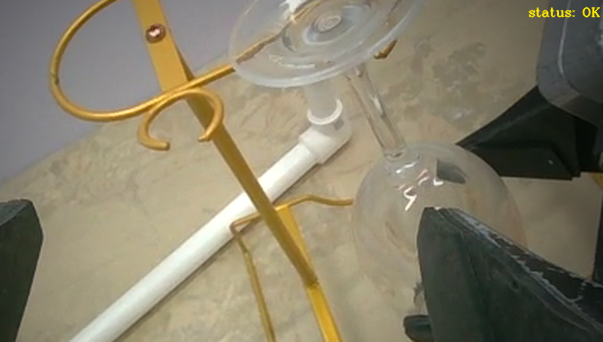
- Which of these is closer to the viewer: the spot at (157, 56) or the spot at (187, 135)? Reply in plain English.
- It looks like the spot at (157, 56) is nearer.
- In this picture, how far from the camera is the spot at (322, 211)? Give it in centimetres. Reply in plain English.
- Somewhere near 61.7 cm.
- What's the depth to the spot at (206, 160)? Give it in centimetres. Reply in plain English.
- It's about 68.8 cm away.
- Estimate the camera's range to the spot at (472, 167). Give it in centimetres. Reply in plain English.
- Somewhere near 28.5 cm.
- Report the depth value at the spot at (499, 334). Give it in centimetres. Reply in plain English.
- Approximately 10.4 cm.
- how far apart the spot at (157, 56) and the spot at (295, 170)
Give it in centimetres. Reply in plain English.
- It's about 34.4 cm.
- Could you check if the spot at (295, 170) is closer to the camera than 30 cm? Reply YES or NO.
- NO
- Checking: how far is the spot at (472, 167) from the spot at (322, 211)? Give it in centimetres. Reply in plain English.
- Around 33.9 cm.
